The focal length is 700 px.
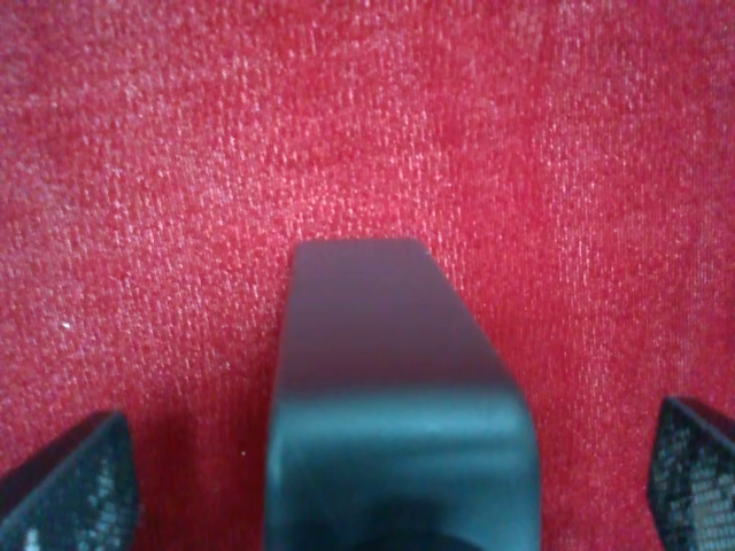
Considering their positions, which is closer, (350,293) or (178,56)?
(350,293)

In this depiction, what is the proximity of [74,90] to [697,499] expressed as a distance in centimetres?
15.4

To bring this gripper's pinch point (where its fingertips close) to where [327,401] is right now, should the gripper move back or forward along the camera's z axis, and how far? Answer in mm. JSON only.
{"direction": "back", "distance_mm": 28}

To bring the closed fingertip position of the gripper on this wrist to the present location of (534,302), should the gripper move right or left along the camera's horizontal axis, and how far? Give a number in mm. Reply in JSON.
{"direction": "right", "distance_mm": 42}

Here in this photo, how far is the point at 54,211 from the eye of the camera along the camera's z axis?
0.174m

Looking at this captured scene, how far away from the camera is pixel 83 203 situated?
0.174 m

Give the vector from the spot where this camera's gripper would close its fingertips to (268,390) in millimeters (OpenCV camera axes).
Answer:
(-30, 1, 71)

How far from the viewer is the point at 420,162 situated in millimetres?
177

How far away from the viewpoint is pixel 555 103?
175mm

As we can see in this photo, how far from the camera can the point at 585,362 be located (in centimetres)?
19.6

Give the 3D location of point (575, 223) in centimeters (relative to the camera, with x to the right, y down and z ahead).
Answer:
(5.4, -1.4, 18.4)

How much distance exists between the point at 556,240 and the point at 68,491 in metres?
0.132

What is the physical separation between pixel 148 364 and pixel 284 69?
8.4cm

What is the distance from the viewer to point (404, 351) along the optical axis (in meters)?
0.105

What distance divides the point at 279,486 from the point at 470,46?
121 millimetres

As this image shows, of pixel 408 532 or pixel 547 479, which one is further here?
pixel 547 479

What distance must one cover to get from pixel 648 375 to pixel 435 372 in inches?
4.84

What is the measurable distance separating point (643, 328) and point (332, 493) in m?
0.133

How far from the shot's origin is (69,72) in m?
0.165

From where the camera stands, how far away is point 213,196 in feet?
0.576

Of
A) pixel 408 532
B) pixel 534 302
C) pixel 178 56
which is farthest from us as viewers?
pixel 534 302

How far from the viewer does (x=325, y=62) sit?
169 millimetres

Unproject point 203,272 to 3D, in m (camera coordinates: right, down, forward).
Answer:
(-0.043, -0.001, 0.181)

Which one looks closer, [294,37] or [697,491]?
[697,491]

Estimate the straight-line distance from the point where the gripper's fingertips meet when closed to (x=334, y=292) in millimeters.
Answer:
32

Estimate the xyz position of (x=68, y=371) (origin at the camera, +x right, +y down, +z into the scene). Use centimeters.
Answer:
(-7.9, 2.5, 18.6)

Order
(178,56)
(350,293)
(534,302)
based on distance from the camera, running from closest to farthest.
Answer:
1. (350,293)
2. (178,56)
3. (534,302)
